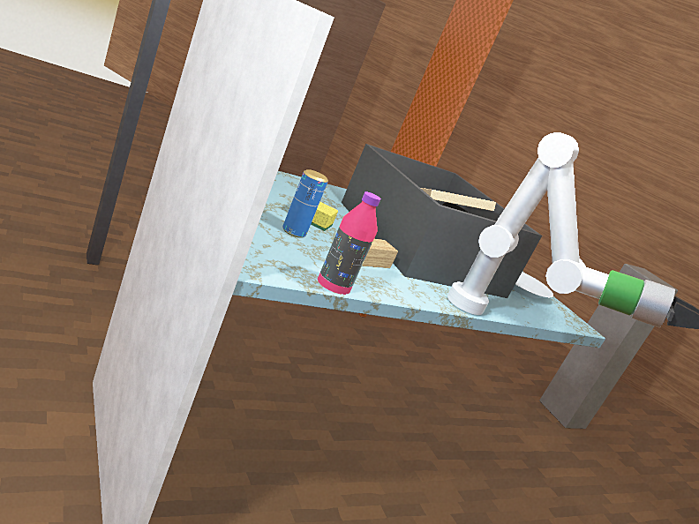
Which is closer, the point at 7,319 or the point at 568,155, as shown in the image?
the point at 568,155

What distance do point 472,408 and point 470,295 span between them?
140.0cm

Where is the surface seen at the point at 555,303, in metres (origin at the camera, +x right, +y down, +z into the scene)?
(0.529, 0.108, 1.543)

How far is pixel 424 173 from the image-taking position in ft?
5.385

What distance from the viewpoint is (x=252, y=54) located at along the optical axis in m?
1.012

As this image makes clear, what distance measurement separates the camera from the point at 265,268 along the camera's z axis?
1.044 m

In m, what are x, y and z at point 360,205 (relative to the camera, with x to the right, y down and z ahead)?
(0.019, -0.098, 1.036)

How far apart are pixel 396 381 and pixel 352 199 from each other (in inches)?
44.37

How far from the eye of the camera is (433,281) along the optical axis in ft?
4.327

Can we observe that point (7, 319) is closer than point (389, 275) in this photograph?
No

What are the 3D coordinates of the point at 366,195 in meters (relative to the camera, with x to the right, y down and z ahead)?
(0.029, -0.114, 1.025)

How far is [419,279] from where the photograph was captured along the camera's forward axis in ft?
4.268

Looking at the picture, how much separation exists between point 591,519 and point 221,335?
4.877 feet

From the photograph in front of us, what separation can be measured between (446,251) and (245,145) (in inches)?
20.55

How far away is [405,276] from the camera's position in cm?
128.3

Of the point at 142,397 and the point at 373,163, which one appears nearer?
the point at 142,397

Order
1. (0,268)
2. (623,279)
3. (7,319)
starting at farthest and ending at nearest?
(0,268) > (7,319) > (623,279)

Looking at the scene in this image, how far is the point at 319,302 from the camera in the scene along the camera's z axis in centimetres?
105.3

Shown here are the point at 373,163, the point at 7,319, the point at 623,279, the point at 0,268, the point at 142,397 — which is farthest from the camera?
the point at 0,268

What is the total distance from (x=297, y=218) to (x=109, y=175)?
4.164 ft

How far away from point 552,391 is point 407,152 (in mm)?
1283

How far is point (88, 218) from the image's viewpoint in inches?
105.49

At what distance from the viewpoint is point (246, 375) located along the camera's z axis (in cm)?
208.8
